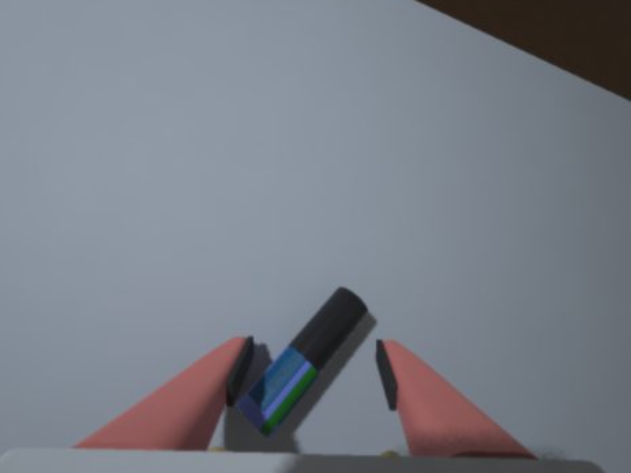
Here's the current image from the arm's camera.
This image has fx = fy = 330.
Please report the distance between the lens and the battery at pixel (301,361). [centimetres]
13.4

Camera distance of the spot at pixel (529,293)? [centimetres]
20.6

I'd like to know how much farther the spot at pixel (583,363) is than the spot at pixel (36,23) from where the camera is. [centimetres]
6.0

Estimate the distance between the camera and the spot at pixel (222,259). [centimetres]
15.0

